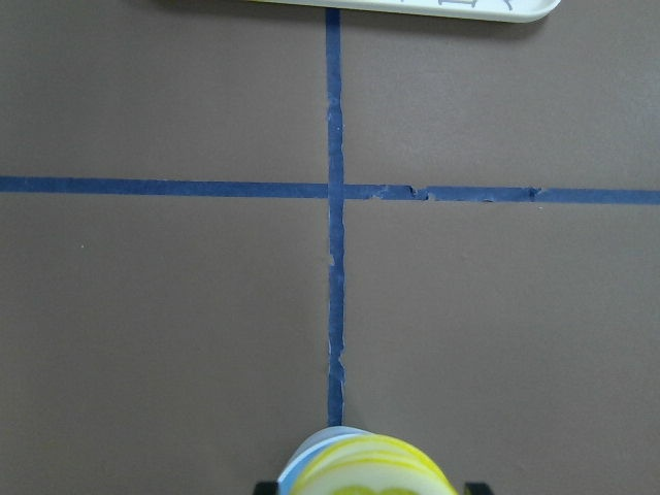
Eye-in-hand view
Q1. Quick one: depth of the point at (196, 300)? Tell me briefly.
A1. The z-distance from the camera to the point at (196, 300) is 28.1 centimetres.

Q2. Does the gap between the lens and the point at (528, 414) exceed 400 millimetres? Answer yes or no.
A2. no

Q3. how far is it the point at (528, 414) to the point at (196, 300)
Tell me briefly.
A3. A string stretched from the point at (528, 414) to the point at (196, 300) would measure 20.8 centimetres.

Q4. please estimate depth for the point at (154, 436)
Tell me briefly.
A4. The camera is separated from the point at (154, 436) by 26.6 centimetres.

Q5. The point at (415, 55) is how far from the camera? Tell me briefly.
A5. In this image, the depth of the point at (415, 55) is roughly 32.3 centimetres.

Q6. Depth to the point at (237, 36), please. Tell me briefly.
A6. The point at (237, 36) lies at roughly 31.6 centimetres from the camera.

